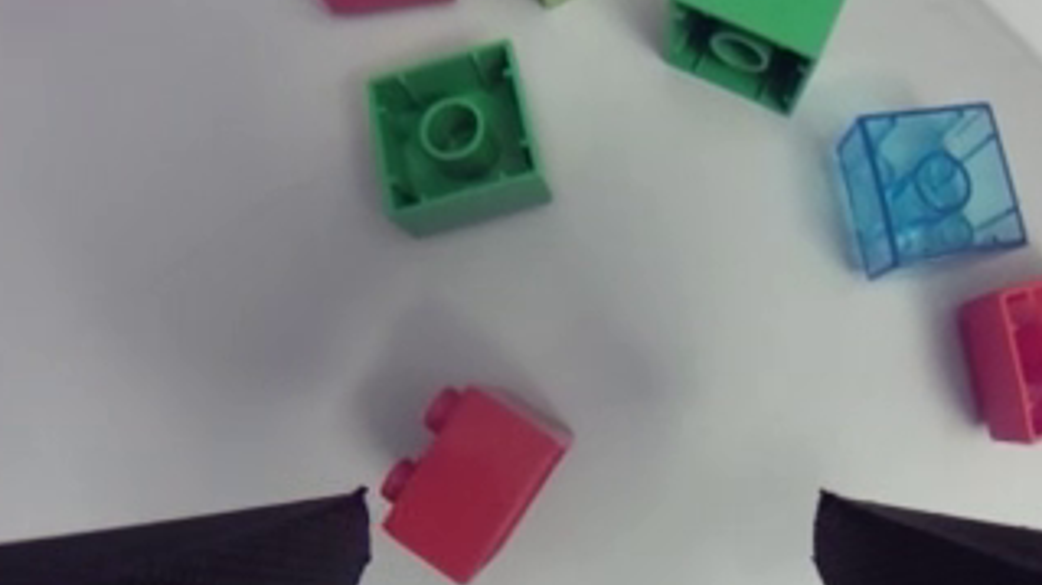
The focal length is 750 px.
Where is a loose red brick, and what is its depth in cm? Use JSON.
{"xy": [468, 478], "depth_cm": 12.6}
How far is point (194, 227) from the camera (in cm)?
16.6
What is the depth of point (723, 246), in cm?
15.9
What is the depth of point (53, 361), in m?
0.17
